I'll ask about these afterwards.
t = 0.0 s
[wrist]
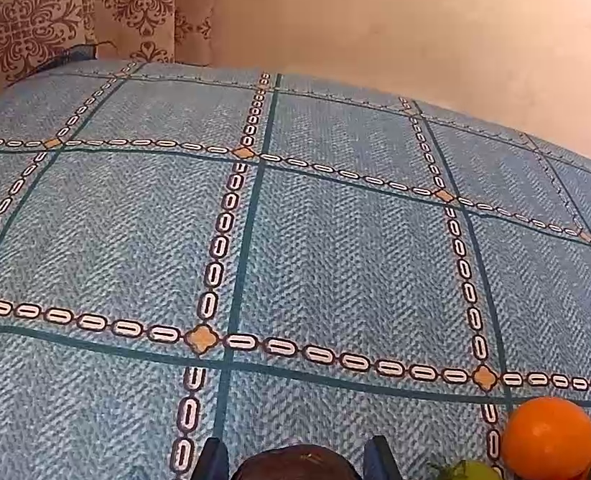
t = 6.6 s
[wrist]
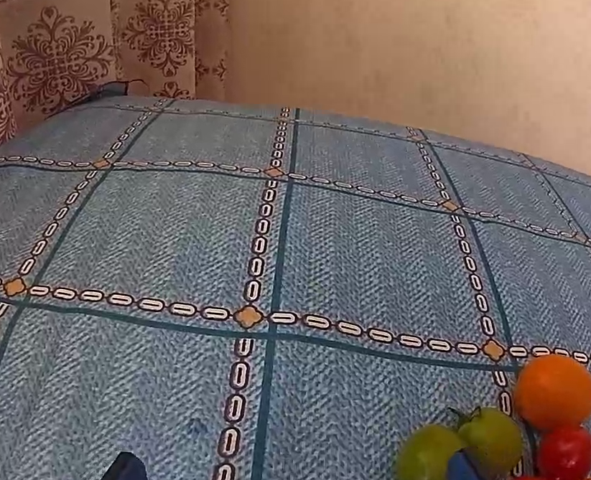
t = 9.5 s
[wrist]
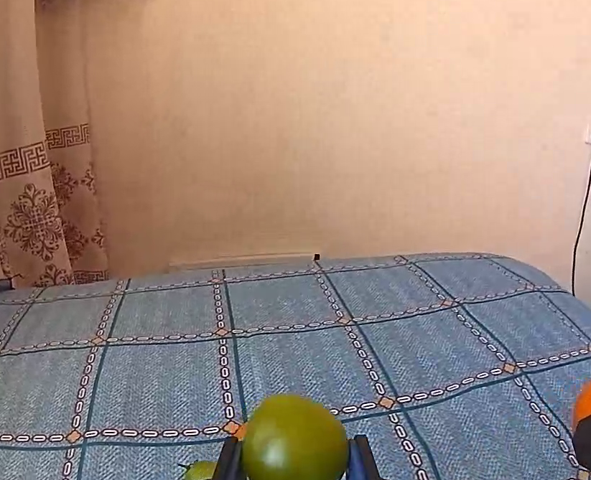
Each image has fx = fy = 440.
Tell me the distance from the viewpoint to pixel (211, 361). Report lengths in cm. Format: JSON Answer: {"estimate_cm": 38.3}
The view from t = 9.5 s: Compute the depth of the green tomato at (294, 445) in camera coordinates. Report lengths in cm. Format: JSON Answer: {"estimate_cm": 10.1}
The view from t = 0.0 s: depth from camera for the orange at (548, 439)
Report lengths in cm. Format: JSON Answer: {"estimate_cm": 13.6}
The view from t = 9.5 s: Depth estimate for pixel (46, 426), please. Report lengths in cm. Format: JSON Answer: {"estimate_cm": 29.3}
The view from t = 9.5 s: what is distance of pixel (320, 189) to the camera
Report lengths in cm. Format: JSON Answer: {"estimate_cm": 118.7}
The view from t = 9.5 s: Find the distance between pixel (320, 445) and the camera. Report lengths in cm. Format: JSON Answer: {"estimate_cm": 10.3}
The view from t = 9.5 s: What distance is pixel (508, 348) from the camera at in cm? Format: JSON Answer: {"estimate_cm": 38.9}
